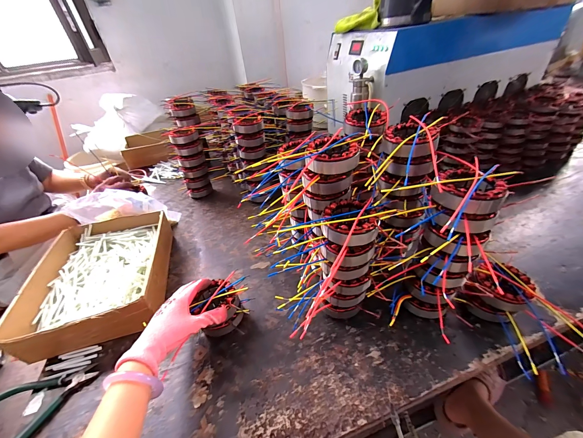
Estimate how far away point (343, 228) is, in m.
0.368
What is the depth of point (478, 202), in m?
0.338
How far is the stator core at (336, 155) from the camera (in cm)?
41.4
